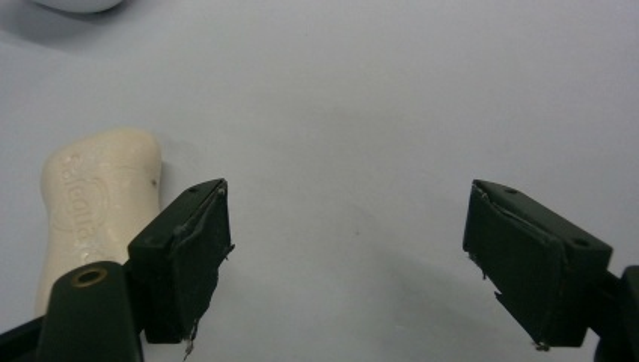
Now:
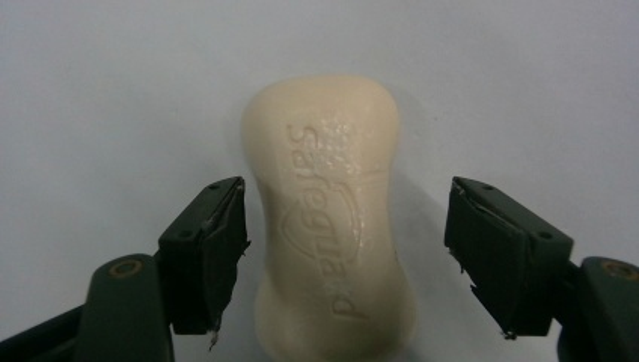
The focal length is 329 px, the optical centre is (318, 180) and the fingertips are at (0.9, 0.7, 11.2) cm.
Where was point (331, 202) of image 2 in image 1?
[87, 191]
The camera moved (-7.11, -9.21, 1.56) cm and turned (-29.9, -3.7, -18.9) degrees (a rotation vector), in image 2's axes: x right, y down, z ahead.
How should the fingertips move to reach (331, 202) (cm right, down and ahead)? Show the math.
Match in image 1: (87, 191)
Lens distortion: small
Without the rotation = (87, 191) rotated by (29.9, 3.7, 18.9) degrees = (117, -78)
Parallax in y = -78 - 202 = -280 px
Pixels from centre = -78 - 180 = -258 px
Depth = (focal length * move down - pixels from centre * move ahead) / parallax = (329 * (-9.21) - (-258) * 1.56) / (-280) = (-3030.09 - (-402.48)) / (-280) = -2627.61 / (-280) = 9.4 cm
Right of the camera = (x - centre x) * depth / focal length = (331 - 318) * 9.4 / 329 = 0.4 cm
Down from the camera = (y - centre y) * depth / focal length = (202 - 180) * 9.4 / 329 = 0.6 cm
Offset = (right, down, depth) - fingertips = (0.4, 0.6, 9.4) - (0.9, 0.7, 11.2) = (-0.5, -0.1, -1.8) cm
Would closing now pinch that exact spot? yes
